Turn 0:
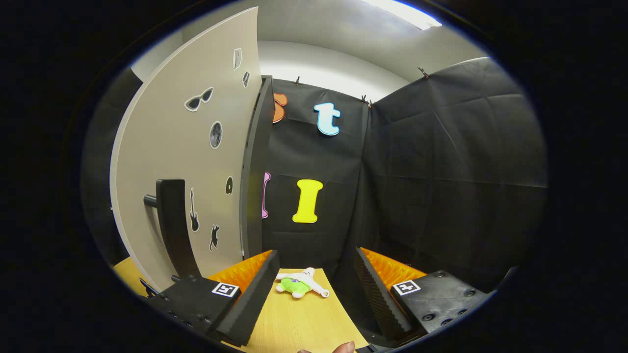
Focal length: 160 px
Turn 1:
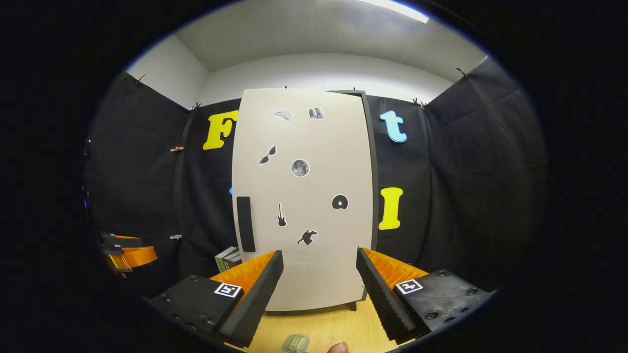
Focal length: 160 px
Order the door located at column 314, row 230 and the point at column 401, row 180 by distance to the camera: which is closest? door located at column 314, row 230
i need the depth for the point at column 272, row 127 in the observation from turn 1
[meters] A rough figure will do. 0.37
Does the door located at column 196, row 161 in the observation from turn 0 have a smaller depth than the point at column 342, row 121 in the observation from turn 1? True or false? true
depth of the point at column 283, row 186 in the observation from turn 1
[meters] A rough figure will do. 0.36
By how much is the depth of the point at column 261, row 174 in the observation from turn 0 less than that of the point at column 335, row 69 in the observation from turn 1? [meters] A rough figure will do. 0.42
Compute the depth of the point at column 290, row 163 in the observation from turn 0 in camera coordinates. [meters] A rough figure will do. 0.90
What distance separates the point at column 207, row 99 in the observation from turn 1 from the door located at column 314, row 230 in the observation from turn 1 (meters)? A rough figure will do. 1.34
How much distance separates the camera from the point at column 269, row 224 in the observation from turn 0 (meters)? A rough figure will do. 0.88
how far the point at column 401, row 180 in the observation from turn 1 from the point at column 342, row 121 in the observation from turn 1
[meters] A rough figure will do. 0.71
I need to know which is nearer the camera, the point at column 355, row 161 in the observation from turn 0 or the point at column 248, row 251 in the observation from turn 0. point at column 248, row 251 in the observation from turn 0
